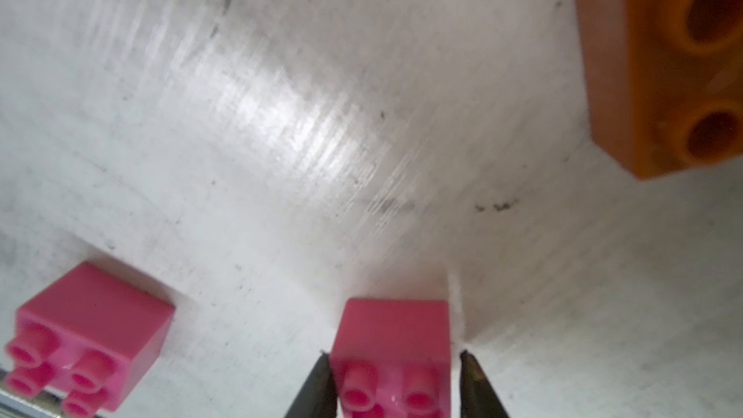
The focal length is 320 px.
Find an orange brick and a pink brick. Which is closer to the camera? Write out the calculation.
Orange brick: at (718, 29), depth ≈ 5.0 cm
Pink brick: at (92, 327), depth ≈ 9.3 cm
Comparison: 5.0 < 9.3
Closer: orange brick
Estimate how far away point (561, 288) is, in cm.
9.3
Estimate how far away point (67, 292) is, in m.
0.094
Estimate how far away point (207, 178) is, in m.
0.084
